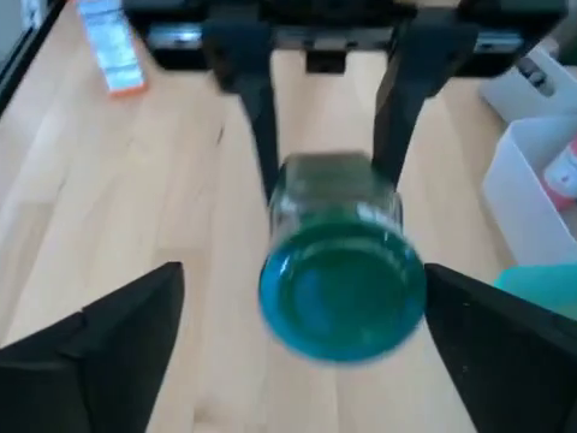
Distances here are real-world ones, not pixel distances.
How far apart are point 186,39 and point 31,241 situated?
0.793 ft

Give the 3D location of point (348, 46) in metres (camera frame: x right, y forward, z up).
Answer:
(0.026, 0.174, 0.076)

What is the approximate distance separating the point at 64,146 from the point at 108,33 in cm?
11.6

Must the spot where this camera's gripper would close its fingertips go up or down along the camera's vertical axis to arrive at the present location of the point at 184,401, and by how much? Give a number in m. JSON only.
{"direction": "down", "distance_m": 0.105}

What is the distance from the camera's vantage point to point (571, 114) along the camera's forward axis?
34.2cm

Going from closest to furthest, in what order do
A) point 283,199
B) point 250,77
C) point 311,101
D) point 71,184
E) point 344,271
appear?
point 344,271 → point 283,199 → point 250,77 → point 71,184 → point 311,101

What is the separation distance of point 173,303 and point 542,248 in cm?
29.7

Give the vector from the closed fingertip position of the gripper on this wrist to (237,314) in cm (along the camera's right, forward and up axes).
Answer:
(-4.3, 18.0, -5.5)

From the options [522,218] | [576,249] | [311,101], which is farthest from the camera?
[311,101]

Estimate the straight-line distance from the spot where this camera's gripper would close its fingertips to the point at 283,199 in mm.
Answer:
27

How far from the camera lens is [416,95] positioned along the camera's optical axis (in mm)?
162

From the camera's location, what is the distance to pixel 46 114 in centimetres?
39.4

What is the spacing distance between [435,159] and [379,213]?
31.4 cm

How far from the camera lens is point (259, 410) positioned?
0.255m

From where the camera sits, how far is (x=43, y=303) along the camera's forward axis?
0.932ft

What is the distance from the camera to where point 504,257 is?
33.1 cm

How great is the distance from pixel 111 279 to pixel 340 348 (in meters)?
0.250

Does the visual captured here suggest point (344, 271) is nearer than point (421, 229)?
Yes

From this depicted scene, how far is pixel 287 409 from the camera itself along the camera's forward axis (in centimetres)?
25.7

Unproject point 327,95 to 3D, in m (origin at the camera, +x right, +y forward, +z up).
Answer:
(0.043, 0.432, 0.133)

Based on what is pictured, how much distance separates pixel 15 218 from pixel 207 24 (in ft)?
0.915

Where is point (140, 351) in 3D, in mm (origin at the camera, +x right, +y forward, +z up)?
(-30, 77, -27)

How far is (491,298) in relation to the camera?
84 mm

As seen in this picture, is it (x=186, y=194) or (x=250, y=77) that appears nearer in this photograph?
(x=250, y=77)

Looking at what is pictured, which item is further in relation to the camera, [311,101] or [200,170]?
[311,101]

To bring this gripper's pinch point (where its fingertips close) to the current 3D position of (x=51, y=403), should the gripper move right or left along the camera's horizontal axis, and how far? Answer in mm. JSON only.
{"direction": "left", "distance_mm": 37}

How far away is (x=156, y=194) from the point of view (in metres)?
0.346
